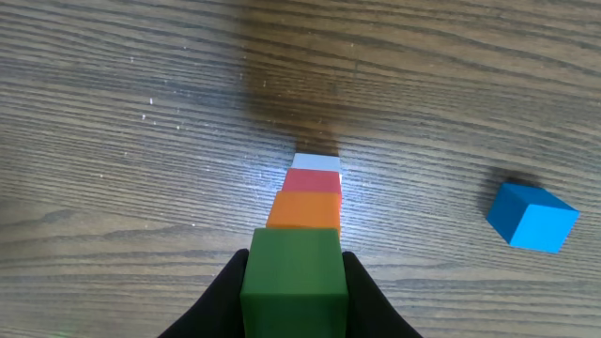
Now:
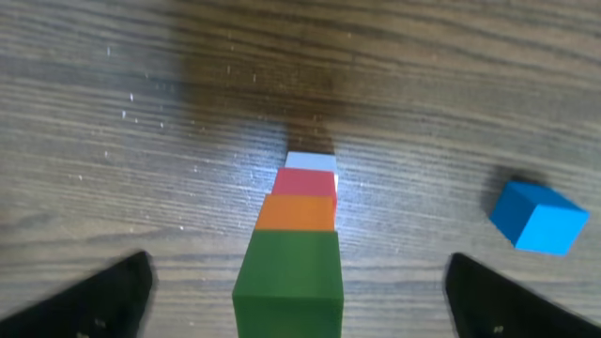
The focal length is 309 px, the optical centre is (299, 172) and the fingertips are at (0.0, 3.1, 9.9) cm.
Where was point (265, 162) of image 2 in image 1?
[273, 163]
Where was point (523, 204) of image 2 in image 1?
[517, 204]
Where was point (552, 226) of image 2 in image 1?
[545, 225]
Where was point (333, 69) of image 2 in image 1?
[337, 76]
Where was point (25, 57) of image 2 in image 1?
[57, 65]
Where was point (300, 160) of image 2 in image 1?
[307, 160]
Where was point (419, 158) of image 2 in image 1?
[418, 159]
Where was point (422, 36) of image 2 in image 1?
[419, 46]
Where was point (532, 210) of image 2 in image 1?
[525, 210]
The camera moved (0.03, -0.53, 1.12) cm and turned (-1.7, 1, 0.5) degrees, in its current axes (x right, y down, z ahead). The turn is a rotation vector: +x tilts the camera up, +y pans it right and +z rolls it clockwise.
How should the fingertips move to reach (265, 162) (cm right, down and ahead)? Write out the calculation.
In image 1: (273, 163)
Lens distortion: small
Corrected for the turn = (273, 163) rotated by (1.7, -1, -0.5) degrees = (267, 154)
Parallax in y = 154 - 162 = -8 px, too small to triangulate
Depth by eye ≈ 17.1 cm
Right of the camera = (x - centre x) * depth / focal length = (265 - 299) * 17.1 / 309 = -1.9 cm
Down from the camera = (y - centre y) * depth / focal length = (162 - 172) * 17.1 / 309 = -0.6 cm
From the fingertips = (right, down, depth) - fingertips = (-1.9, -0.6, 17.1) - (0.0, 3.1, 9.9) = (-1.9, -3.7, 7.2) cm
Between the fingers? no
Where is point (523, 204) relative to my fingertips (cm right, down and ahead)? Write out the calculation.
In image 1: (517, 204)
Lens distortion: small
Corrected for the turn = (517, 204) rotated by (1.7, -1, -0.5) degrees = (509, 193)
Parallax in x = 509 - 523 = -14 px
Pixels from centre = 509 - 299 = 210 px
Depth = (focal length * move right - pixels from centre * move ahead) / parallax = (309 * 0.03 - 210 * 1.12) / (-14) = (9.27 - 235.2) / (-14) = -225.93 / (-14) = 16.1 cm
Right of the camera = (x - centre x) * depth / focal length = (523 - 299) * 16.1 / 309 = 11.7 cm
Down from the camera = (y - centre y) * depth / focal length = (204 - 172) * 16.1 / 309 = 1.7 cm
From the fingertips = (right, down, depth) - fingertips = (11.7, 1.7, 16.1) - (0.0, 3.1, 9.9) = (11.7, -1.4, 6.2) cm
Between the fingers? no
